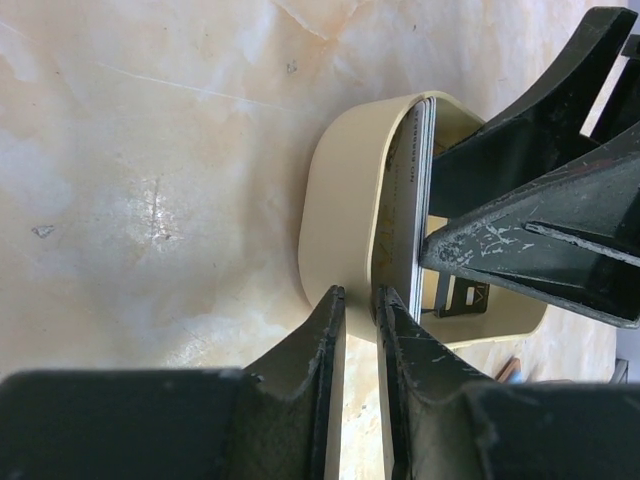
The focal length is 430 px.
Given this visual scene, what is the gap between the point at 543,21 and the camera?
1.059 ft

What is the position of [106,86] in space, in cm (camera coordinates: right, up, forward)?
(-5.9, 4.3, 12.5)

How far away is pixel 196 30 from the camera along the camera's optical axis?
0.461ft

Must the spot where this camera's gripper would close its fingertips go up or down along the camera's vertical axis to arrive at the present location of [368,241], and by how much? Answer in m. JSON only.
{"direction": "up", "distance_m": 0.019}

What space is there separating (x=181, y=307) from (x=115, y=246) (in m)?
0.029

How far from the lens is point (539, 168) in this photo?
18.2 cm

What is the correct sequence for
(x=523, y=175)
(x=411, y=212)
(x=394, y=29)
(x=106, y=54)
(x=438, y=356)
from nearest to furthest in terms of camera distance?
(x=438, y=356)
(x=106, y=54)
(x=411, y=212)
(x=523, y=175)
(x=394, y=29)

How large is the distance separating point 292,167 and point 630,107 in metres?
0.137

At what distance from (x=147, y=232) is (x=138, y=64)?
4.9 centimetres

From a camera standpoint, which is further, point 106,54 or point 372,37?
point 372,37

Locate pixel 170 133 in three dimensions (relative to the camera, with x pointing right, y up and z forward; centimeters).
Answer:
(-4.6, 3.3, 13.8)

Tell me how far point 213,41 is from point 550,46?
1.011 ft

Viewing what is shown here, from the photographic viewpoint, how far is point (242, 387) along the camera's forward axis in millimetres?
37

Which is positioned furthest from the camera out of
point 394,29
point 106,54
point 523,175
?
point 394,29

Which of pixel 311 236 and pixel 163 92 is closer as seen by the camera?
pixel 163 92

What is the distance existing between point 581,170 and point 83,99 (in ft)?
0.479

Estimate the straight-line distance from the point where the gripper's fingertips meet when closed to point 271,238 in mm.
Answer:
42

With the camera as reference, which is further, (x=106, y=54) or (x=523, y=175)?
(x=523, y=175)

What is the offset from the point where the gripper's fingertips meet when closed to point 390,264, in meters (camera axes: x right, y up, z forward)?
(0.011, 0.011, 0.002)

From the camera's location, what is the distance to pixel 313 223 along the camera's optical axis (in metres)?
0.161

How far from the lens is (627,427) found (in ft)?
0.095

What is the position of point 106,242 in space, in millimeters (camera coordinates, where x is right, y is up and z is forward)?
(-61, -1, 129)

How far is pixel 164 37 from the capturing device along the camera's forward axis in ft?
0.440

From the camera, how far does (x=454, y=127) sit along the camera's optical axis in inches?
7.28

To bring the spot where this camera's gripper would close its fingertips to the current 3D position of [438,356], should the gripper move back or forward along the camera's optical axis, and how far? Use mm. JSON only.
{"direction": "back", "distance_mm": 64}

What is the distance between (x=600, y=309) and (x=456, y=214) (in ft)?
0.228

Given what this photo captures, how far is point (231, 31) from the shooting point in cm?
14.9
